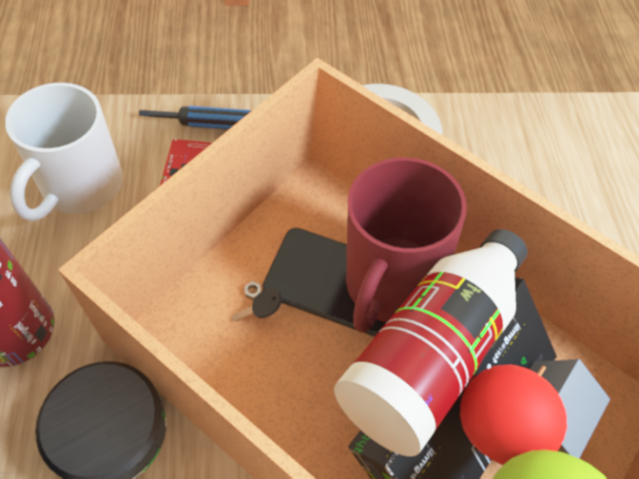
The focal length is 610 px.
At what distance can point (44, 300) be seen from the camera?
0.467 m

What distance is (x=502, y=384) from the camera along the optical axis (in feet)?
1.180

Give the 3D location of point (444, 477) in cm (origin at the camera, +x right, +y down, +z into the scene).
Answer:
(8.2, 15.6, 39.9)

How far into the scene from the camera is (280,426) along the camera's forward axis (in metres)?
0.457

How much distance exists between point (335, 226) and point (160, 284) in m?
0.163

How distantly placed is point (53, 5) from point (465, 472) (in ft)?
5.247

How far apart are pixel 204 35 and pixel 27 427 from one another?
4.235 feet

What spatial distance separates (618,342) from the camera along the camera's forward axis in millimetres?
479

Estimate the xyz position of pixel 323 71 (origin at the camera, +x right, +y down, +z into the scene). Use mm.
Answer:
(3, -135, 491)

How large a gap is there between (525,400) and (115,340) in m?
0.275

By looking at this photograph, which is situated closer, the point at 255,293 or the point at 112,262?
the point at 112,262

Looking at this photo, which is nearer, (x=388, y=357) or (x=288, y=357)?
(x=388, y=357)

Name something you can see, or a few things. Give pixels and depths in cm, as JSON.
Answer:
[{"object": "mug", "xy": [68, 167], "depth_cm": 49.1}, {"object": "bottle", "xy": [433, 345], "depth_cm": 34.7}]

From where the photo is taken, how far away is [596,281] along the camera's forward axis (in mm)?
450

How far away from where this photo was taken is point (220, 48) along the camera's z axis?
153.3cm

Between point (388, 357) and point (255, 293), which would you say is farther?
point (255, 293)

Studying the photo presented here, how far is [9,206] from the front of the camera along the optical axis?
0.543 metres

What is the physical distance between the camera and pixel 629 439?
471 mm
